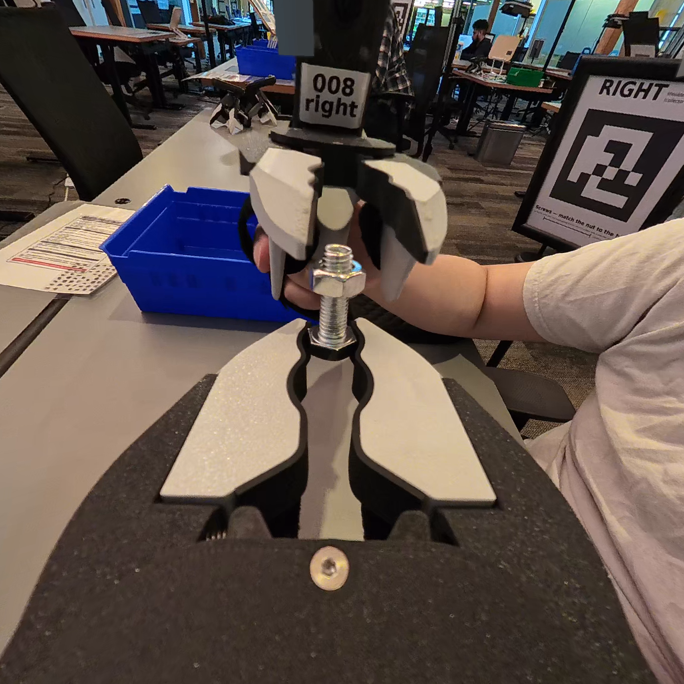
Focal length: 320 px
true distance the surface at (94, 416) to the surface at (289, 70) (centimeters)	193.5
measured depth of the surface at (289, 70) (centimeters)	161.3
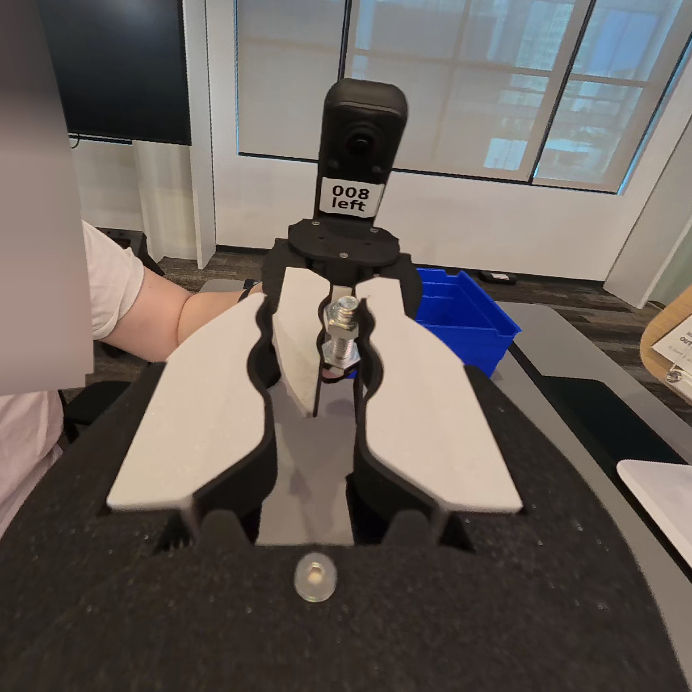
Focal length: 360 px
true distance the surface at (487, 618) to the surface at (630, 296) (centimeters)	377.1
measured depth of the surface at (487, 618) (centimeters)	4.9
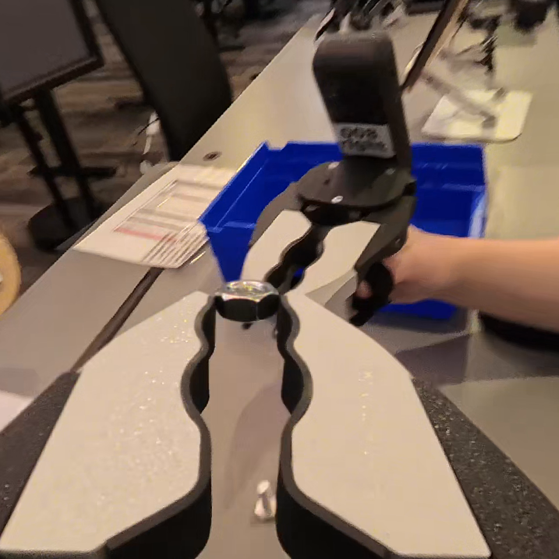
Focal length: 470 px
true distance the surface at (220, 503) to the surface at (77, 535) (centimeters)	34.0
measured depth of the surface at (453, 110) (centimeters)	101.5
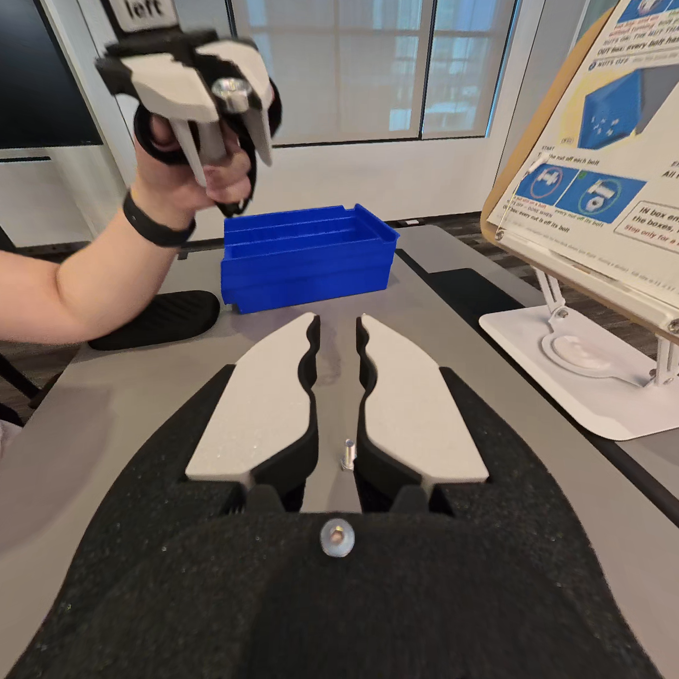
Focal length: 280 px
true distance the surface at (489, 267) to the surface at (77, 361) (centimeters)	73.0
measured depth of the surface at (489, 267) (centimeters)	59.1
